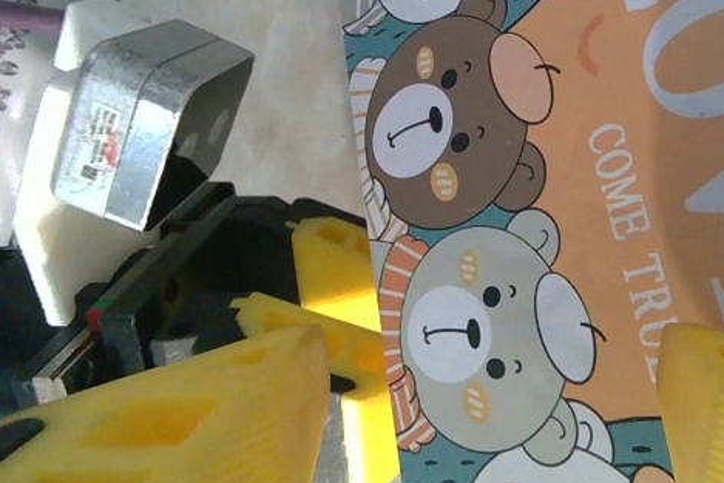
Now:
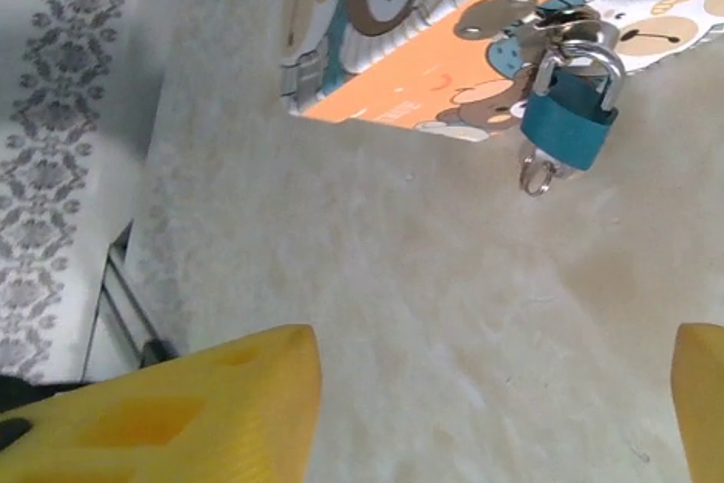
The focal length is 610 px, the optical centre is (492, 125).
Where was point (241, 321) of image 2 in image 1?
hidden
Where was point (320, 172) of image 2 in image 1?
hidden
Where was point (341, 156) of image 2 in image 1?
hidden
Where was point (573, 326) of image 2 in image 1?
out of view
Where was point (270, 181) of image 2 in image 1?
hidden
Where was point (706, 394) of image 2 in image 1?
on the gripper
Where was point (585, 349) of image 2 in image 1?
out of view
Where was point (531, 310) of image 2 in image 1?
out of view
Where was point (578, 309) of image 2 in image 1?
out of view
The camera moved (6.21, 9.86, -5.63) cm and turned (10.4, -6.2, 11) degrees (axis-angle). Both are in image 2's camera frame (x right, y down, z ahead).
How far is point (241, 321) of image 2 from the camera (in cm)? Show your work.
In image 1: hidden, so can't triangulate
Estimated depth ≈ 36.1 cm
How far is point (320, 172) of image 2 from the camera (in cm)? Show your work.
In image 1: hidden, so can't triangulate
Estimated depth ≈ 31.7 cm
